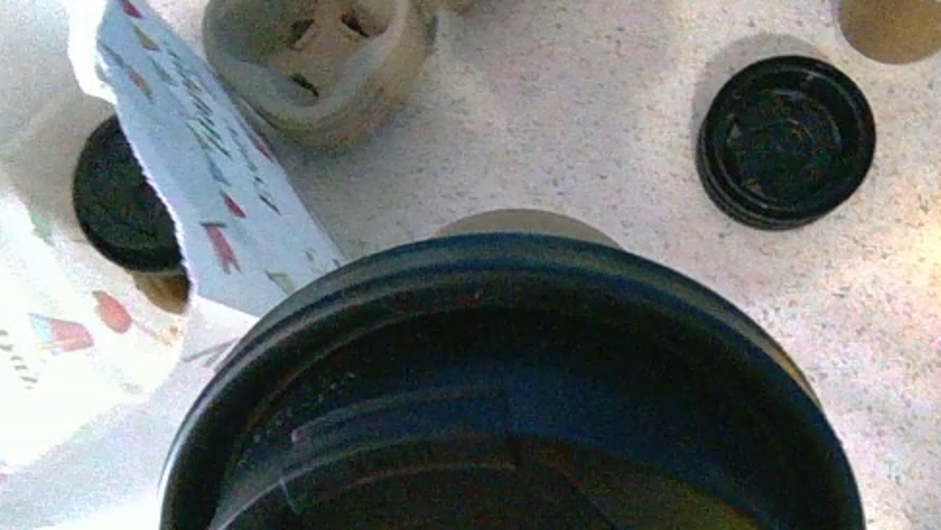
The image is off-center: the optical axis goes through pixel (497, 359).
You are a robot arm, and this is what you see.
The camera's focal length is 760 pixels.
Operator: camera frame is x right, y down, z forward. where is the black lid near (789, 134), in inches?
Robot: 6.3, -4.9, 16.3
